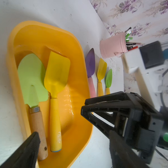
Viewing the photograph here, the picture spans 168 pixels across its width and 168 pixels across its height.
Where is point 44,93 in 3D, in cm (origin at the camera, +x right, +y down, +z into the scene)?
(-9.0, 1.9, 20.8)

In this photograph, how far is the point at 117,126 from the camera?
145 millimetres

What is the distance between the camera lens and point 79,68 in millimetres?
246

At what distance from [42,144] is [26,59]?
157mm

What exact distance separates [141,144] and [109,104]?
6.0cm

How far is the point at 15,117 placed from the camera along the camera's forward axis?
0.164 meters

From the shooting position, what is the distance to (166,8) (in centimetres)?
51.9

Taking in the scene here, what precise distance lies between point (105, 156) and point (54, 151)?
0.344 m

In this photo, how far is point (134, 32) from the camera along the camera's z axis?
67.6cm

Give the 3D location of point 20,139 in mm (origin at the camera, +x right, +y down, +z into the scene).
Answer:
(-120, 97, 169)

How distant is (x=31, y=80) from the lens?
184mm

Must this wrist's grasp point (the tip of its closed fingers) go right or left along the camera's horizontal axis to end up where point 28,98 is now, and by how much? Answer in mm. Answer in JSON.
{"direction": "left", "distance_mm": 100}

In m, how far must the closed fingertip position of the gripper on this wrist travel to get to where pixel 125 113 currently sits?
0.081

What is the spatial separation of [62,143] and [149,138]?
18.3 centimetres

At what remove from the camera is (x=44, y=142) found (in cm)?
17.8

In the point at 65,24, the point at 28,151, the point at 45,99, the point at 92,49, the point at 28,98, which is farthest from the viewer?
the point at 92,49

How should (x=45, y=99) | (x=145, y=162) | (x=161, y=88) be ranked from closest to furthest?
(x=145, y=162) → (x=161, y=88) → (x=45, y=99)

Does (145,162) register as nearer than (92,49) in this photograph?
Yes

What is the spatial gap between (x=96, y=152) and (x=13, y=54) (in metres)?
0.424

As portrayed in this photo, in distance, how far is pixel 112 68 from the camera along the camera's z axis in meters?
0.615

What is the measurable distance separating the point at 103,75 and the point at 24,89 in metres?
0.355

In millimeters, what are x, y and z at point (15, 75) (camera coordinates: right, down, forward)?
(-89, -11, 116)

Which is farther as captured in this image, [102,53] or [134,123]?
[102,53]

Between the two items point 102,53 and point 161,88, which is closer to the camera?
point 161,88

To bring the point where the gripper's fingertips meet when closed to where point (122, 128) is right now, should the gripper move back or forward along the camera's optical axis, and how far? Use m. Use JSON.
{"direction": "forward", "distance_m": 0.046}

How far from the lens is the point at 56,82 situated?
222 millimetres

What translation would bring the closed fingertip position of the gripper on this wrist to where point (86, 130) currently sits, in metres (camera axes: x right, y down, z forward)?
(0.013, 0.065, 0.155)
